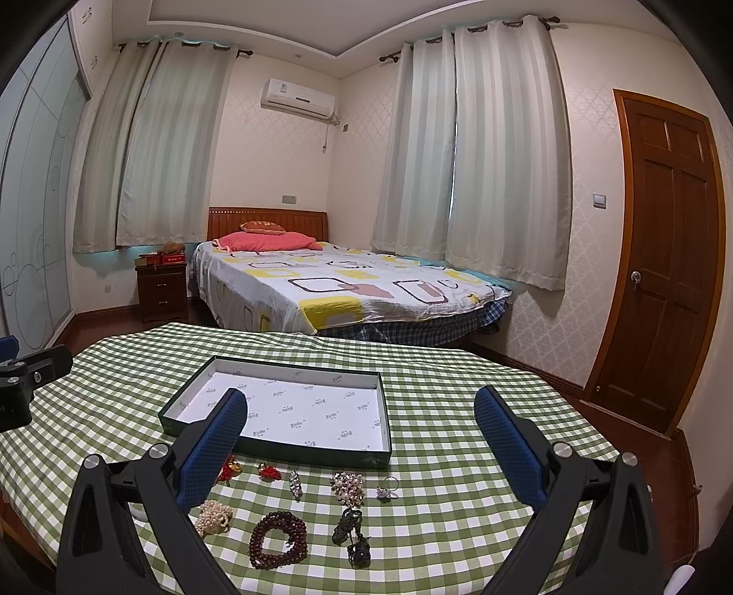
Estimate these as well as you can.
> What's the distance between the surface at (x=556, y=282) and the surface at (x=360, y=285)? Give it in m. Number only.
1.18
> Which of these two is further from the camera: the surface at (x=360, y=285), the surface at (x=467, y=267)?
surface at (x=467, y=267)
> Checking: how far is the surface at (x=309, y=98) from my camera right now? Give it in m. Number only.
2.36
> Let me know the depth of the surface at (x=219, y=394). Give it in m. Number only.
0.43
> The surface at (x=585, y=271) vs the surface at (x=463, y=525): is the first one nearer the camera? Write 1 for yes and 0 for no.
0
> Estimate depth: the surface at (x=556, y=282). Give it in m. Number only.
1.34
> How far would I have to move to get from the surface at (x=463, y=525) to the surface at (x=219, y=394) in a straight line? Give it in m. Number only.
0.42
